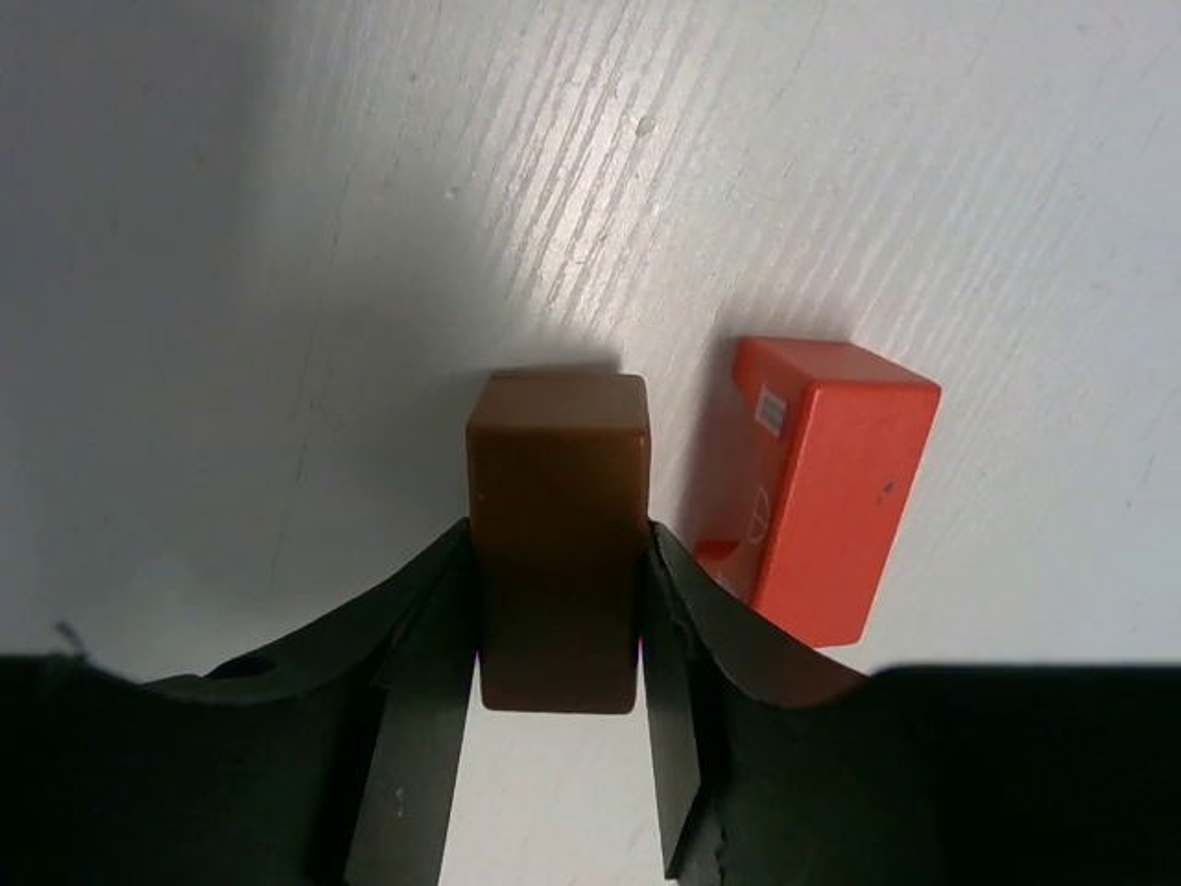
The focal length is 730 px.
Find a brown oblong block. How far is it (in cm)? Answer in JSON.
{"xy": [560, 442], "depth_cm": 11.7}
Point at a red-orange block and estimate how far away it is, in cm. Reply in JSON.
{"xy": [842, 416], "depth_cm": 13.0}
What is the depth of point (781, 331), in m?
0.15
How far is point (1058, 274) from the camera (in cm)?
16.6
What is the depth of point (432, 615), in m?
0.10
